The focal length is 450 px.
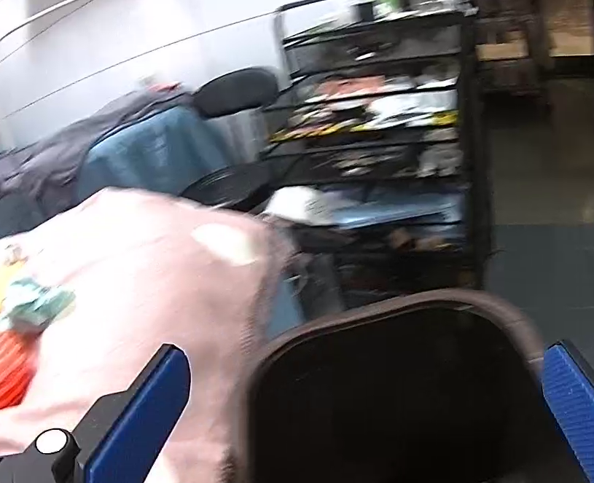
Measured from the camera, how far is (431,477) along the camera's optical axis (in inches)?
16.98

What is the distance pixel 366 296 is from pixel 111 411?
39.34 inches

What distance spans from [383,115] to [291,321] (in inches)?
13.87

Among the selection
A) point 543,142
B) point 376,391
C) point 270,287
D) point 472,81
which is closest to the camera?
point 376,391

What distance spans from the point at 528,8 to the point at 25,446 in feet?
11.166

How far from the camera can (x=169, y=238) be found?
1.389 ft

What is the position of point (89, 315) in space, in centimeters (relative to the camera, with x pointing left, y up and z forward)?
(16.3, -5.7, 32.1)

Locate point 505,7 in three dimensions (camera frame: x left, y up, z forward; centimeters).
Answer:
(-142.0, 166.1, 260.6)

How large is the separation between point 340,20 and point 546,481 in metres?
0.790

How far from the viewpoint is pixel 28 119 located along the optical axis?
2.024 meters

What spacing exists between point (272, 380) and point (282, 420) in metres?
0.035

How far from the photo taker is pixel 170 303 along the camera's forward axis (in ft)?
1.124

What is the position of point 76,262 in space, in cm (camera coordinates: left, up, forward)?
(21.5, -2.2, 39.7)

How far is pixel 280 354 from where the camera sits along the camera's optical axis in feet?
1.076

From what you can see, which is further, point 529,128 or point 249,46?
point 529,128

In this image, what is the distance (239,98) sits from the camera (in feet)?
4.366

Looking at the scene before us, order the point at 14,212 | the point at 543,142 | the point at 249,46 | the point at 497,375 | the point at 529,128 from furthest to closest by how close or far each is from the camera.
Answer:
1. the point at 529,128
2. the point at 543,142
3. the point at 249,46
4. the point at 14,212
5. the point at 497,375

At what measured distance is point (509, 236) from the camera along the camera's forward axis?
1495 mm

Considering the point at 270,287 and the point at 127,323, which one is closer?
the point at 127,323

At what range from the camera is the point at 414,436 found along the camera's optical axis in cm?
39.2

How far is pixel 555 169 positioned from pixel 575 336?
117.5cm

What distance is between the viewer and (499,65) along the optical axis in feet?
9.418

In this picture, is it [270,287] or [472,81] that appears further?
[472,81]
